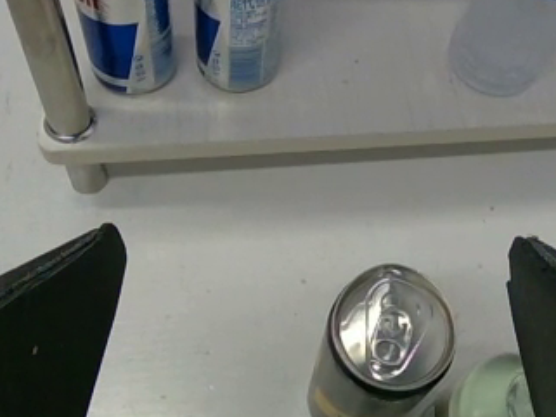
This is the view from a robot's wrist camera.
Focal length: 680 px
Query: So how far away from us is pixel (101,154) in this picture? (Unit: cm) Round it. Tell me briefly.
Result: 41 cm, roughly.
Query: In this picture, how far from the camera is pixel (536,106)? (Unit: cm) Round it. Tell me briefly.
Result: Somewhere near 45 cm.
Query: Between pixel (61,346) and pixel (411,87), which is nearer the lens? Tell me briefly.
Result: Should be pixel (61,346).
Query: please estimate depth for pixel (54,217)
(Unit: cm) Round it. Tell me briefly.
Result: The depth is 46 cm.
